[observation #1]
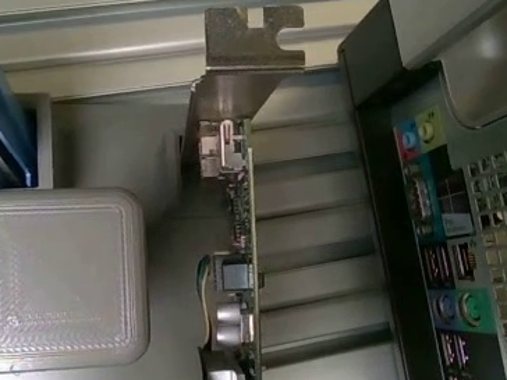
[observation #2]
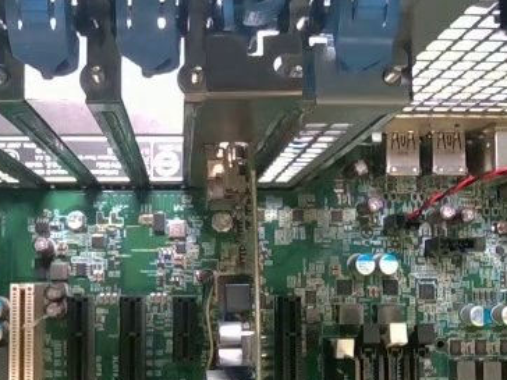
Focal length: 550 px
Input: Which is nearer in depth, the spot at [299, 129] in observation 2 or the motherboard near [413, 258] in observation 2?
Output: The spot at [299, 129] in observation 2
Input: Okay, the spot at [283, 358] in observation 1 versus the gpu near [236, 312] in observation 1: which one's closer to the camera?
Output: The gpu near [236, 312] in observation 1
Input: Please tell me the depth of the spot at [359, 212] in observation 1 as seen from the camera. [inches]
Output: About 10.2 in
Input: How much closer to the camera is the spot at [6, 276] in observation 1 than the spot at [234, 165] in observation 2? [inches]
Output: 3.5 in
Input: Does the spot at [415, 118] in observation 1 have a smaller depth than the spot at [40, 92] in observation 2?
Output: No
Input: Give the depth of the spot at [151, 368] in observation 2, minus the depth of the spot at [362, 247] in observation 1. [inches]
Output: -1.8 in
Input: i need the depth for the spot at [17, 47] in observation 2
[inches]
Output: About 4.0 in
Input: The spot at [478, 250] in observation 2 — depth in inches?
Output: About 9.2 in
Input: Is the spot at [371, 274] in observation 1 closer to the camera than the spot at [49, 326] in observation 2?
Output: No
